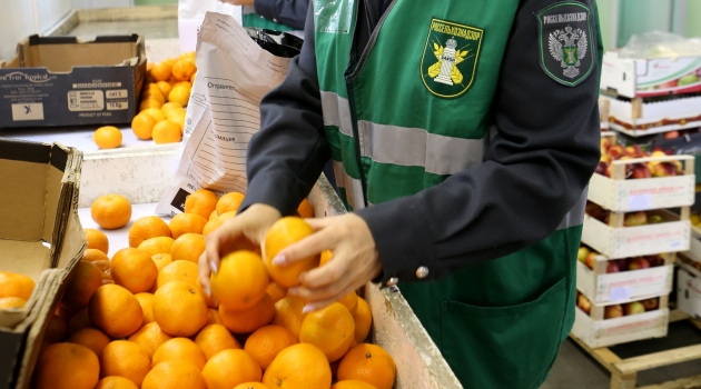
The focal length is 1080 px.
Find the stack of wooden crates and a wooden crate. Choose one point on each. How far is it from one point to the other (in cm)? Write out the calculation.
Stack of wooden crates: at (630, 248), depth ≈ 374.3 cm
Wooden crate: at (638, 235), depth ≈ 373.5 cm
Gap across the image ≈ 5.3 cm
Depth gap = 374.3 − 373.5 = 0.8 cm
Distance = √(gap across the image² + depth gap²) = √(5.3² + 0.8²) = 5.4 cm
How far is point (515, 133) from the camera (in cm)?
201.3
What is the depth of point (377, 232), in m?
1.859
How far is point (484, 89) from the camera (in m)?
2.063
